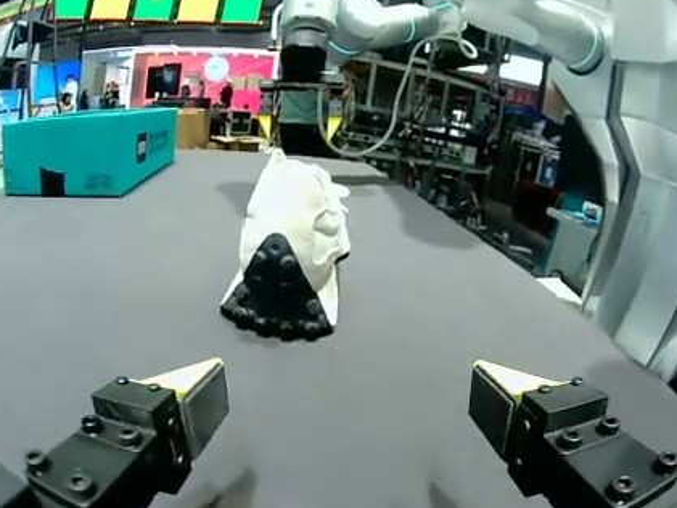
<question>Which is the closer of the two, pixel column 269, row 229 or pixel column 151, row 491? Reply in plain English.</question>
<answer>That's pixel column 151, row 491.</answer>
<question>What is the depth value of pixel column 486, row 129? No need to be exact. Reply in plain English.</question>
<answer>Close to 267 centimeters.</answer>
<question>Which lies at the greater depth: pixel column 560, row 409 or pixel column 190, row 158? Reply in plain English.</question>
<answer>Pixel column 190, row 158 is the more distant one.</answer>
